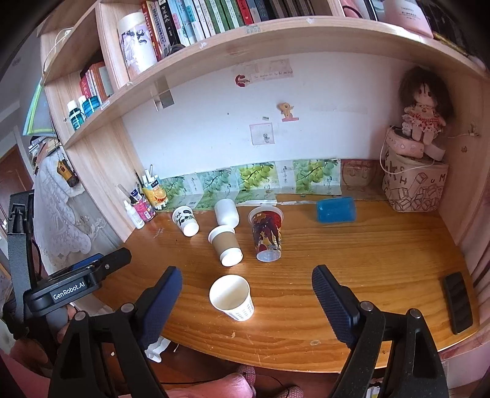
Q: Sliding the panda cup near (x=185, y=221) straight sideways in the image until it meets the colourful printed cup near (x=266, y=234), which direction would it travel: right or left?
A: Right
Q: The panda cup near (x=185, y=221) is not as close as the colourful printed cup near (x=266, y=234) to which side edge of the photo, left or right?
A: Right
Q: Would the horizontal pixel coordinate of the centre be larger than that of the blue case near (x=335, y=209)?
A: No
